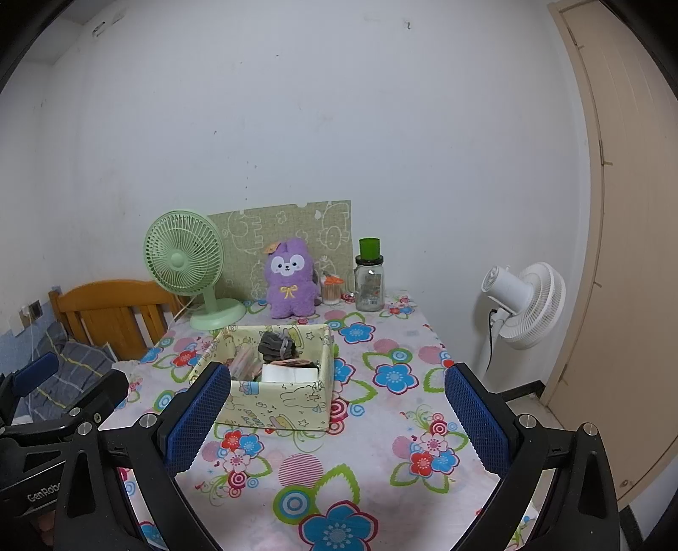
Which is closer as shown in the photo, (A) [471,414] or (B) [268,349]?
(A) [471,414]

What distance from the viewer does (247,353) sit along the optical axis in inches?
16.44

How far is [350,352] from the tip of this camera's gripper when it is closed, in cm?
40.3

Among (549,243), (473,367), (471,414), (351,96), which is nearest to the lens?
(471,414)

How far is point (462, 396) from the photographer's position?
9.2 centimetres

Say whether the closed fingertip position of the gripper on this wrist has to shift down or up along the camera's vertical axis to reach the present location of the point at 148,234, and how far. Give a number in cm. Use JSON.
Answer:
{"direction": "up", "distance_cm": 16.9}

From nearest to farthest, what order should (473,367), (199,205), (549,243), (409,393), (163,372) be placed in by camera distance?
(409,393) < (163,372) < (199,205) < (549,243) < (473,367)

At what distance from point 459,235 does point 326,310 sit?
483mm

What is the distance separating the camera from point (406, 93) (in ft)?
1.94

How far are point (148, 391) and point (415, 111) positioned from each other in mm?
978

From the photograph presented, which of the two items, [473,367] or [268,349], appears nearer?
[268,349]

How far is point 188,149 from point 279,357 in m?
0.68

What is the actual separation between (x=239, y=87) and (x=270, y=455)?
888 mm

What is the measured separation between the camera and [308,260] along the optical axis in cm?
70.6

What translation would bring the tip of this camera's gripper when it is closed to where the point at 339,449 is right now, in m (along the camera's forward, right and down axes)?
(0.178, 0.002, 0.179)

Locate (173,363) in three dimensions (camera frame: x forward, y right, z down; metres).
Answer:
(0.495, -0.373, 0.166)

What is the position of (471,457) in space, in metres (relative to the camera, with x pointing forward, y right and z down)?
(0.262, 0.179, 0.222)

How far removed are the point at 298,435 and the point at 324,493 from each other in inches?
4.08

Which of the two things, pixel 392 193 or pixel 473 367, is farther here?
pixel 473 367

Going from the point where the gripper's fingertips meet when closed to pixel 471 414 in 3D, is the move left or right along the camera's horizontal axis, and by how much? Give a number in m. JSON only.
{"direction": "right", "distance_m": 0.051}

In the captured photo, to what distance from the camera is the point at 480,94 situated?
22.71 inches

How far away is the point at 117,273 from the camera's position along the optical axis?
74.1 centimetres

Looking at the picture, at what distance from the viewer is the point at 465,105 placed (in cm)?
59.8

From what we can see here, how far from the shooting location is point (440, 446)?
0.29m

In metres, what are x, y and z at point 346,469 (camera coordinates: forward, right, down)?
(0.276, 0.013, 0.227)

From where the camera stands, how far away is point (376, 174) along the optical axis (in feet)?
2.25

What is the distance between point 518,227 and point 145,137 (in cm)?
132.6
